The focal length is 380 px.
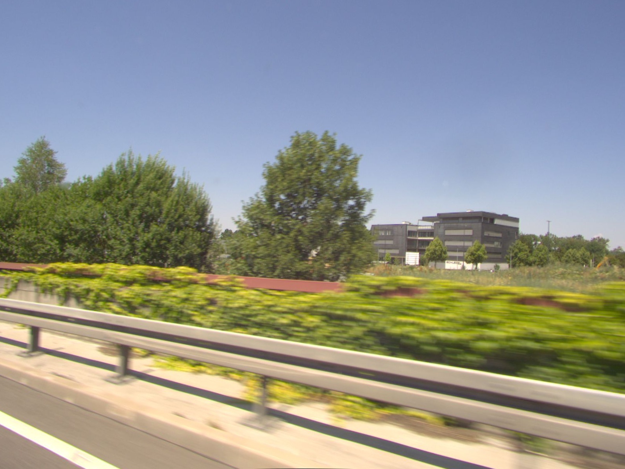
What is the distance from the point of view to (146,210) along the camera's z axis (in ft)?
59.5

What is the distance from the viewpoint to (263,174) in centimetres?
1561

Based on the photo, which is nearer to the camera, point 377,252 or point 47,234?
point 377,252

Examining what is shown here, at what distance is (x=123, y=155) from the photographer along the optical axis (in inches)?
758

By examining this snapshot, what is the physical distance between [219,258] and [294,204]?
7.39m

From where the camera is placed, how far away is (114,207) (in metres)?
18.1

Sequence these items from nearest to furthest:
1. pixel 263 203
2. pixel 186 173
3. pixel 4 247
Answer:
pixel 263 203, pixel 186 173, pixel 4 247

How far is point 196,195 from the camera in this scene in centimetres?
2111

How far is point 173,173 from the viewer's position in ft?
66.7

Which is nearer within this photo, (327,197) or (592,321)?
(592,321)

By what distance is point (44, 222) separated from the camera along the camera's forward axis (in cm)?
1897

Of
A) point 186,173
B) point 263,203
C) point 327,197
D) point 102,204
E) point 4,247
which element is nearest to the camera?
point 327,197

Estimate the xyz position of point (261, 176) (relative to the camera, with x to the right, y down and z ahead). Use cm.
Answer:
(-210, -228, 1561)

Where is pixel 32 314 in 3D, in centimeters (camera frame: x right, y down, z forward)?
(-388, 106, 518)

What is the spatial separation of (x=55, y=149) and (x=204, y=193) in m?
15.7

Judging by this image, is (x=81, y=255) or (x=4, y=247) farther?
(x=4, y=247)

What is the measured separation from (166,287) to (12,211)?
24.4 metres

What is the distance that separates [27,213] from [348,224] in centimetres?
2104

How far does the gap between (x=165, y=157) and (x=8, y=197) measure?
486 inches

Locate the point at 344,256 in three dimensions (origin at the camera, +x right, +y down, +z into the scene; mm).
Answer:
(1173, 789, 14208)

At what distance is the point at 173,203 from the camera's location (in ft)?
62.9

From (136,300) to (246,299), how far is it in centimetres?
205

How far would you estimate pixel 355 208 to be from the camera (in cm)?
1628
